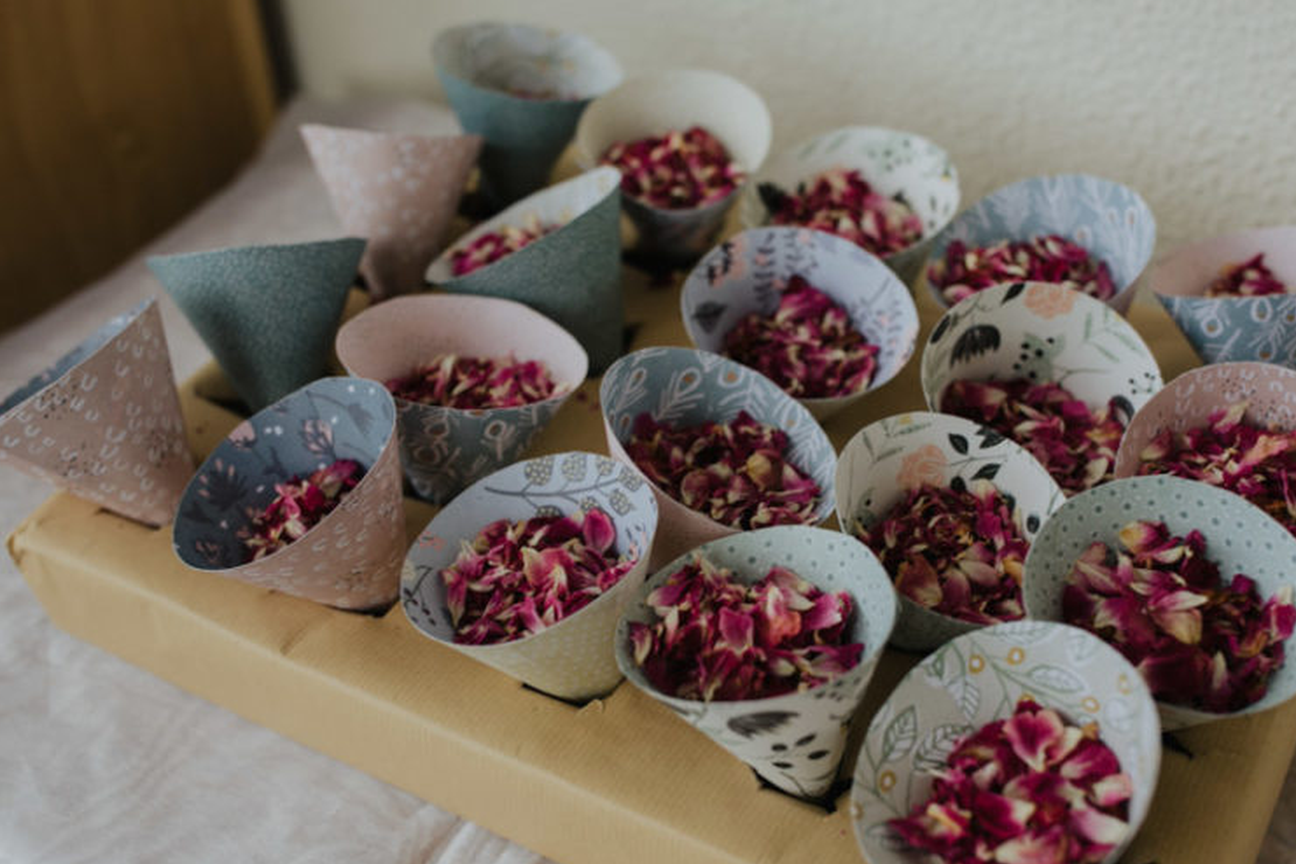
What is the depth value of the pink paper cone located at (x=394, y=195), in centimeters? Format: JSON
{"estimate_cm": 63.0}
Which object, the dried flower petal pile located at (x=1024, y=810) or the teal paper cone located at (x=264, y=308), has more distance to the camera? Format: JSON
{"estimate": "teal paper cone"}
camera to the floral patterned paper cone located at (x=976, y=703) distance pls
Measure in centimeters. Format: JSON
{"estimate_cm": 46.2}
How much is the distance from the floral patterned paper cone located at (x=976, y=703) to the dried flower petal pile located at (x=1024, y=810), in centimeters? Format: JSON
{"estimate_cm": 3.6}
